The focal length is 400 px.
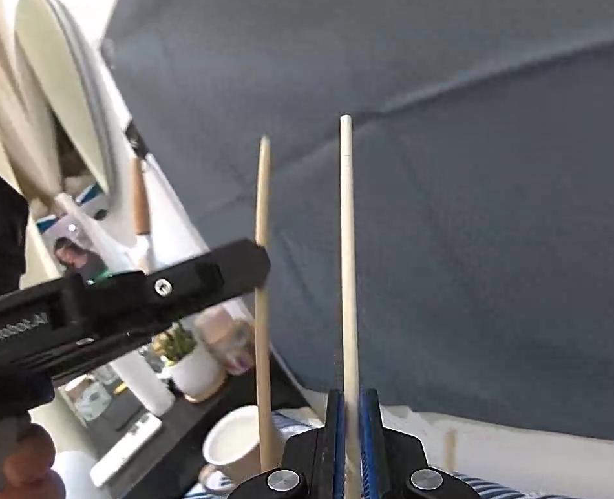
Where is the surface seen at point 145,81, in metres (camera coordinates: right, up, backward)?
(-0.205, 0.216, -0.441)

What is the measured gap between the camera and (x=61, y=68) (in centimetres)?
88.9

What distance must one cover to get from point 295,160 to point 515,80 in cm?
19.5

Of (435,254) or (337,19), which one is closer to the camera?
(337,19)

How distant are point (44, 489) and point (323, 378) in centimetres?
46.1

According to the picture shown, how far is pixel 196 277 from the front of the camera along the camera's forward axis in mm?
132

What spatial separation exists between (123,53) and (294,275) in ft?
1.223

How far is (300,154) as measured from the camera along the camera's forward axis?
0.325m

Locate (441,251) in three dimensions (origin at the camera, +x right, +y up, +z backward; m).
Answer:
(0.097, 0.000, -0.280)

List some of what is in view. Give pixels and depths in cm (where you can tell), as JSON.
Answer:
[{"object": "plant pot", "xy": [193, 364], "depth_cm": 57.4}, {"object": "paler chopstick", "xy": [349, 274]}, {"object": "mirror", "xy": [66, 80]}]

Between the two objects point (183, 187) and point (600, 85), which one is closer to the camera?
point (600, 85)

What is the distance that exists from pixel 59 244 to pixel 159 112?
2.627 feet

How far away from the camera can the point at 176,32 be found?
1.151 ft

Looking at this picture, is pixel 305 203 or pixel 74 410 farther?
pixel 74 410

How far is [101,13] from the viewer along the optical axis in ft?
1.427

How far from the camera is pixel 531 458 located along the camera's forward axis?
0.295m

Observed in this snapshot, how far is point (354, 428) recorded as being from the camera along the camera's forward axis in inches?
4.65

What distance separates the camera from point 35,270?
0.963 meters
